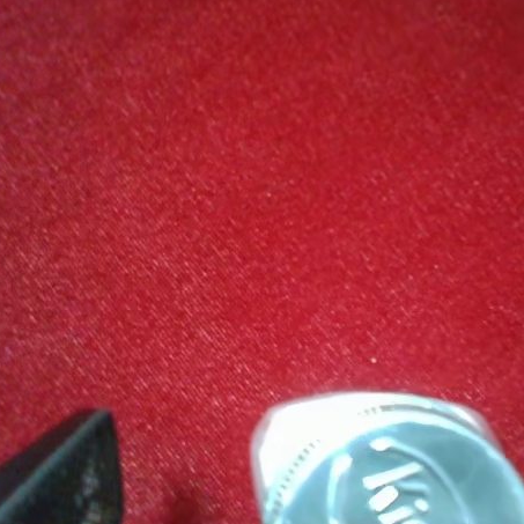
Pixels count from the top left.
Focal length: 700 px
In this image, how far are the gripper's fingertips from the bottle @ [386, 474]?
It measures 3.8cm.
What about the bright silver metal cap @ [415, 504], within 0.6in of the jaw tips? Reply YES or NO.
NO
